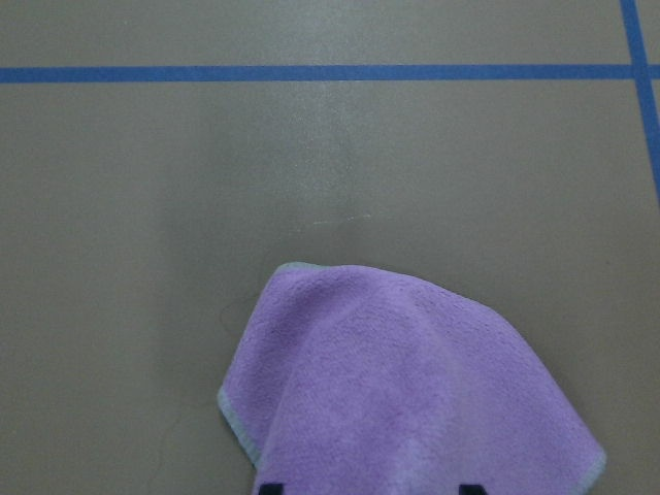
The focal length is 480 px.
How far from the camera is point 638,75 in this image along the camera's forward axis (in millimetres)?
285

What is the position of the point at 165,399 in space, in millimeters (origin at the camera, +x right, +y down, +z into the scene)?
(-82, 76, 237)

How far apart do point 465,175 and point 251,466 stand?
18.9 cm

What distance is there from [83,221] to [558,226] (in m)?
0.259

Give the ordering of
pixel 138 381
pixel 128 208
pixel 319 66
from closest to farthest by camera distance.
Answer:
pixel 138 381 < pixel 128 208 < pixel 319 66

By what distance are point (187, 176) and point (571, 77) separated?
23.2cm

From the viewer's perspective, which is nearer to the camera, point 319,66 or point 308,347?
point 308,347

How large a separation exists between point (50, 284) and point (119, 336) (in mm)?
47

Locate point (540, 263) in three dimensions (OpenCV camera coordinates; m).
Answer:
(0.113, 0.009, 0.257)

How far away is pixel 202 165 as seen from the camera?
10.46 inches

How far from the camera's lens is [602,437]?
9.31 inches

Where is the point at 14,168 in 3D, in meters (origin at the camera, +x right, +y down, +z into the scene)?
(-0.175, -0.043, 0.263)

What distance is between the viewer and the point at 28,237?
0.254m

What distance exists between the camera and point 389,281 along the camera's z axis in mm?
222

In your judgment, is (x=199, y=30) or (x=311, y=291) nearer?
(x=311, y=291)

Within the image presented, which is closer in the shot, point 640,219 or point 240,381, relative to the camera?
point 240,381

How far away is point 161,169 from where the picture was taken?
0.265m

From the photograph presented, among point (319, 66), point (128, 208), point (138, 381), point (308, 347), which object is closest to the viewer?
point (308, 347)

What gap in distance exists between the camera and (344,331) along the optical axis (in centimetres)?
21.0

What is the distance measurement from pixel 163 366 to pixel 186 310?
0.097ft

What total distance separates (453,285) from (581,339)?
71 mm

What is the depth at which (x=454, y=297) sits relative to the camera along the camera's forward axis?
23.4 centimetres

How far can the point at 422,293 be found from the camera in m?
0.227
